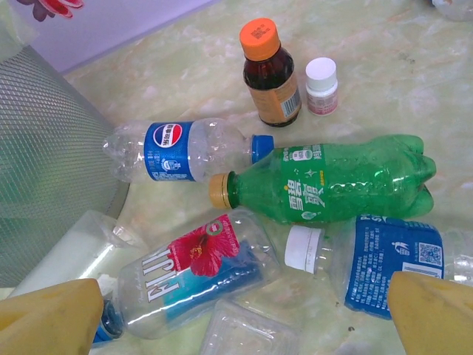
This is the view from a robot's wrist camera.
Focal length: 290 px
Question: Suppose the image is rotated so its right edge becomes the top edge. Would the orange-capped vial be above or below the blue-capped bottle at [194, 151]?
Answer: above

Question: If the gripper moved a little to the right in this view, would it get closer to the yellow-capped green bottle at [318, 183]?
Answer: yes

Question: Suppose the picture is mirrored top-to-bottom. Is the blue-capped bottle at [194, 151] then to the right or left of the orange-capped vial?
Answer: left

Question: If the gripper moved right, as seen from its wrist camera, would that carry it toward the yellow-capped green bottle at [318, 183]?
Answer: yes

